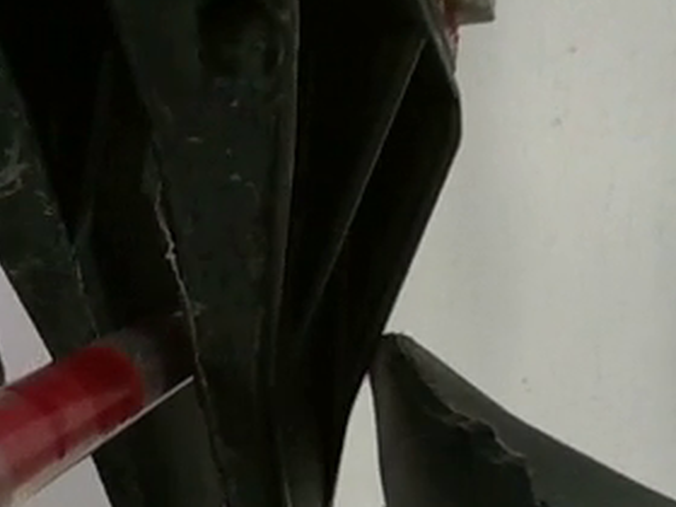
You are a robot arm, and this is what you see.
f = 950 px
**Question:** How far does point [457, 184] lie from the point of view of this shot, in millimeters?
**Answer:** I'd say 423 millimeters.

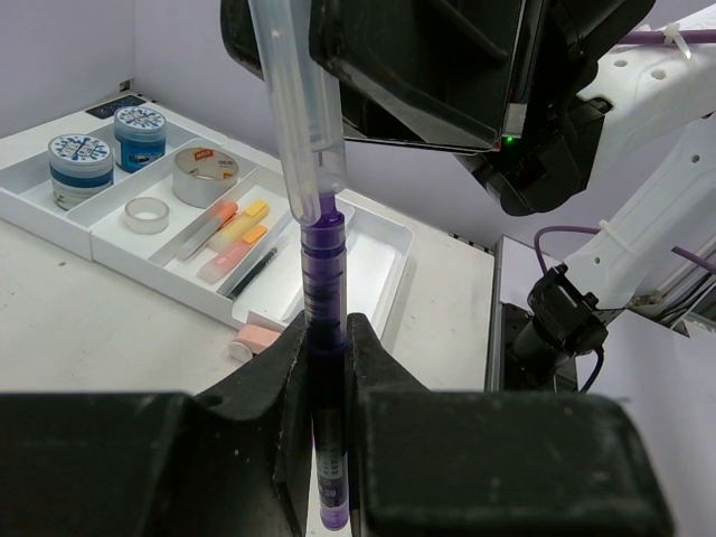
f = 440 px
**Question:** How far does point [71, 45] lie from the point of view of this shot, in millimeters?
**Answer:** I'd say 658 millimeters.

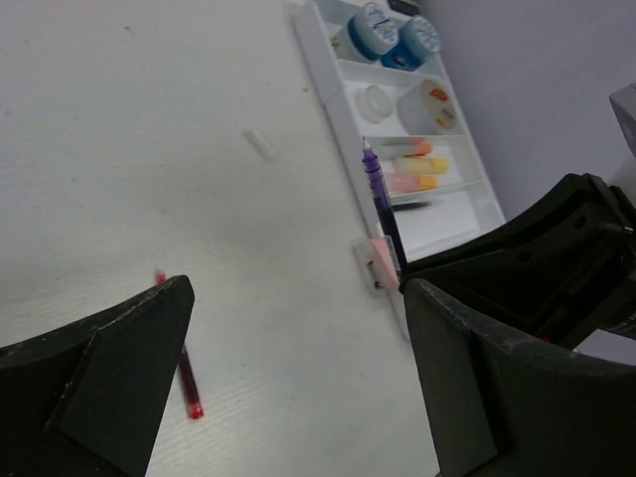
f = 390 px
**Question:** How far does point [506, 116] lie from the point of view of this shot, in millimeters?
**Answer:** I'd say 736 millimeters.

